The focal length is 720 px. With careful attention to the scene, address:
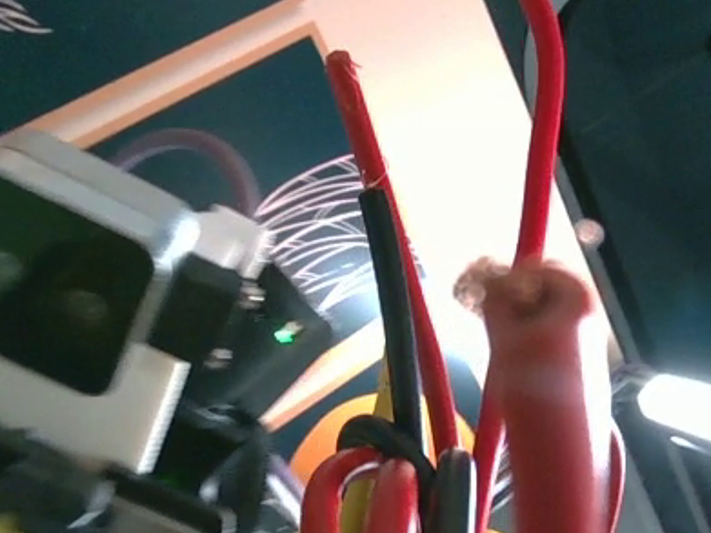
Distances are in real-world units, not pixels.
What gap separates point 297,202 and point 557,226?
1.085 ft

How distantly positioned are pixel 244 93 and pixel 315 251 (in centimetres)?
17.8

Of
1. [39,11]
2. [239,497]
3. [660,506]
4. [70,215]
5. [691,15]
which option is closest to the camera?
[70,215]

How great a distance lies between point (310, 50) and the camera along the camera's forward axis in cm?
76.2

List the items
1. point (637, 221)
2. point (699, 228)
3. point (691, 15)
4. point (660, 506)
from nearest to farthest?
point (691, 15)
point (699, 228)
point (637, 221)
point (660, 506)

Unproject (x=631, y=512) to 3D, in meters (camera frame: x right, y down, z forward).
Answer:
(1.428, 1.267, 3.600)

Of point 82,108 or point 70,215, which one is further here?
point 82,108

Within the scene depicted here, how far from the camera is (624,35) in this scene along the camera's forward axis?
2805 millimetres

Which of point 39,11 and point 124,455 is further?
point 39,11

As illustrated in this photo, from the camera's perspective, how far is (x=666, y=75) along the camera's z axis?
2744 mm

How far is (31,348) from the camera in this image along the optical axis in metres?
0.157

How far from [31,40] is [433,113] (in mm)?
410

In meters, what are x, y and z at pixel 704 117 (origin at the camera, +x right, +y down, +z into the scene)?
(1.306, -0.557, 2.674)

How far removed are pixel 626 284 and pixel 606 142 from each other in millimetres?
657

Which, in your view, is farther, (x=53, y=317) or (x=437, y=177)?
(x=437, y=177)

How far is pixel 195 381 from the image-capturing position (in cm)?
23.3

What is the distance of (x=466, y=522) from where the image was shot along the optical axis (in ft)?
0.237

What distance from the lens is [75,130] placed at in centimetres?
68.8

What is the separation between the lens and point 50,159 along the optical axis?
0.485 ft

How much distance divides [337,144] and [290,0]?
0.151 metres

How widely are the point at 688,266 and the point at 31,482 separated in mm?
3163

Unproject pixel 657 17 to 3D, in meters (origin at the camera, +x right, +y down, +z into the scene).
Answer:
(1.133, -0.933, 2.705)

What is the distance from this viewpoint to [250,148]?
749 millimetres
